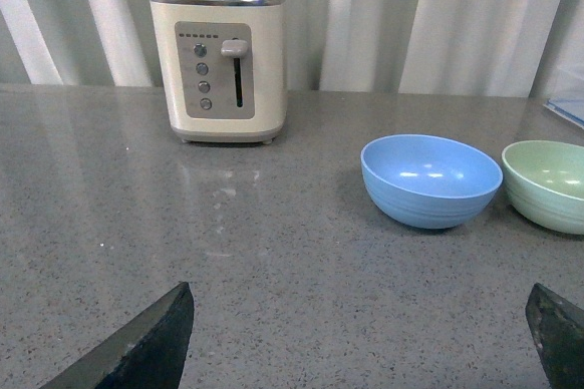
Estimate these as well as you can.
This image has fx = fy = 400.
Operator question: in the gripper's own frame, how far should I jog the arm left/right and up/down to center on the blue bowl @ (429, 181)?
right: 4.5in, down: 4.7in
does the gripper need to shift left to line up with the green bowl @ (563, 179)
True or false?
false
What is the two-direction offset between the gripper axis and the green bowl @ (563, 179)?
right: 10.5in, down: 4.8in
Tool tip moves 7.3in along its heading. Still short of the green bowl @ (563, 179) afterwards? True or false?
true
